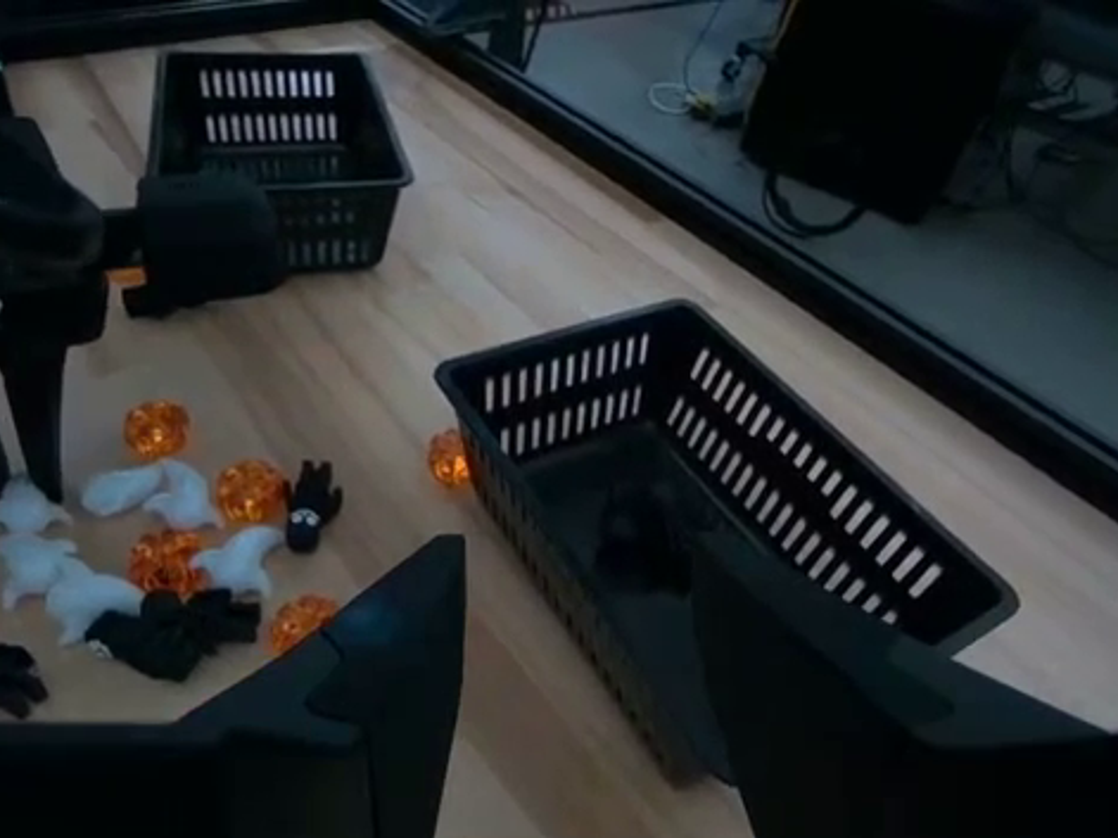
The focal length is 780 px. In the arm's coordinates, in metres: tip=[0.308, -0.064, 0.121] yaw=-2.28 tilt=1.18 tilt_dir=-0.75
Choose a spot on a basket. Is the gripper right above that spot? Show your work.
Basket: at (630, 400)
Going straight down, the gripper lands: below the image
Offset right in the image ≈ 0.048 m
Offset up in the image ≈ 0.172 m
Image right, in the arm's axes = (cos(yaw), sin(yaw)) = (cos(-2.28), sin(-2.28)) = (-0.651, -0.759)
Image up, in the arm's axes = (-sin(yaw), cos(yaw)) = (0.759, -0.651)
Move = offset right × image right + offset up × image up = 0.048 × (-0.651, -0.759) + 0.172 × (0.759, -0.651) = (0.099, -0.148) m
New position = tip + move = (0.308, -0.064) + (0.099, -0.148) = (0.407, -0.212) m
Length of the move = √(0.099² + (-0.148)²) = 0.178 m
Lined up (within 0.02 m)? 0.178 ≥ 0.02, so no
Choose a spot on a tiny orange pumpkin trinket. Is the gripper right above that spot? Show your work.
Tiny orange pumpkin trinket: at (155, 428)
Going straight down, the gripper lands: below the image
Offset right in the image ≈ -0.136 m
Offset up in the image ≈ 0.146 m
Image right, in the arm's axes = (cos(yaw), sin(yaw)) = (cos(-2.28), sin(-2.28)) = (-0.651, -0.759)
Image up, in the arm's axes = (-sin(yaw), cos(yaw)) = (0.759, -0.651)
Move = offset right × image right + offset up × image up = -0.136 × (-0.651, -0.759) + 0.146 × (0.759, -0.651) = (0.199, 0.008) m
New position = tip + move = (0.308, -0.064) + (0.199, 0.008) = (0.507, -0.056) m
Length of the move = √(0.199² + 0.008²) = 0.199 m
Lined up (within 0.02 m)? 0.199 ≥ 0.02, so no
